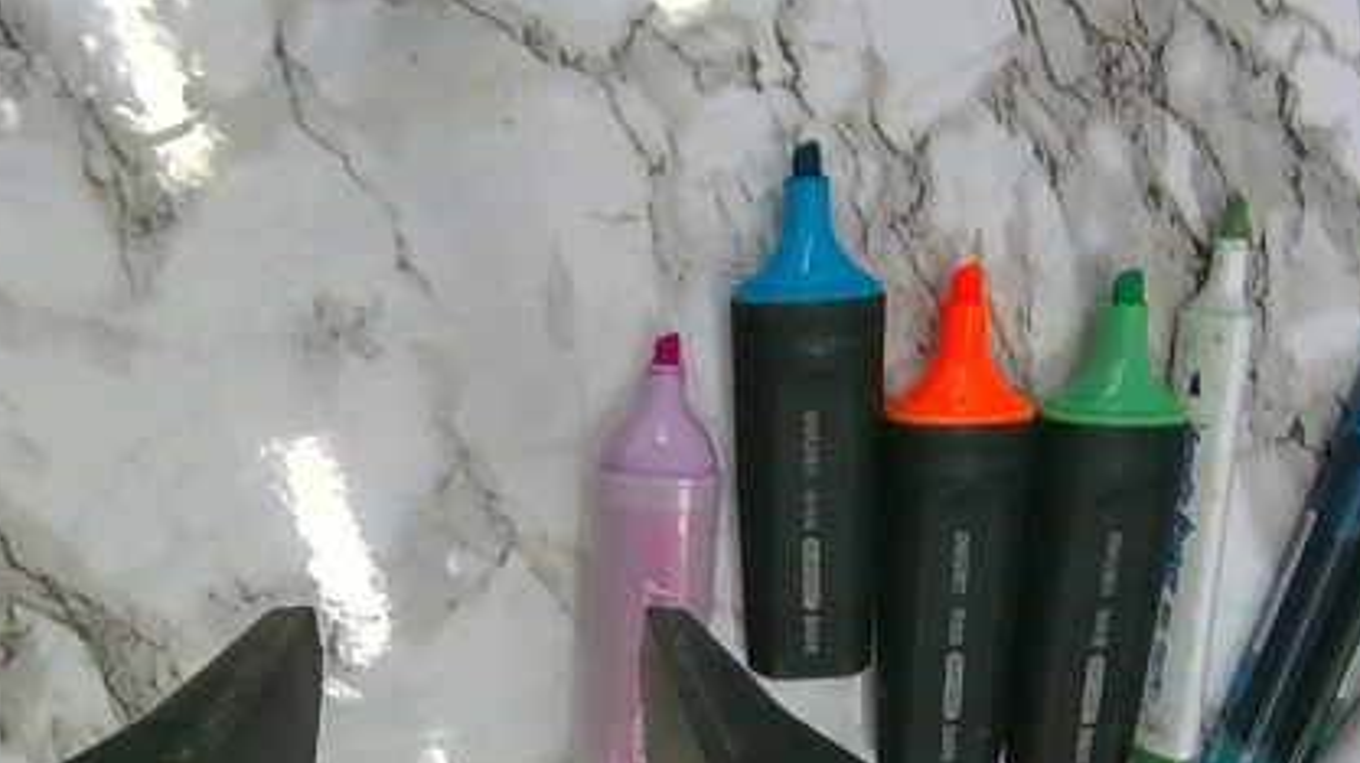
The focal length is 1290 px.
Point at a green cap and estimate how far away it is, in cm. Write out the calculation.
Position in the image: (1120, 396)
Edges: (1115, 278), (1115, 425)
Apparent size = 425 - 278 = 147 px
True size ≈ 2.6 cm
Depth = focal length * true size / apparent size = 1290 * 2.6 / 147 = 22.8 cm
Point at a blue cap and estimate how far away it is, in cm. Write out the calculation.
Position in the image: (807, 269)
Edges: (800, 148), (809, 301)
Apparent size = sqrt((809 - 800)^2 + (301 - 148)^2) = 153 px
True size ≈ 2.7 cm
Depth = focal length * true size / apparent size = 1290 * 2.7 / 153 = 22.8 cm
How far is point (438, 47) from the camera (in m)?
0.230
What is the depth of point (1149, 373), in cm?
22.7
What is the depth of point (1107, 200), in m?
0.232
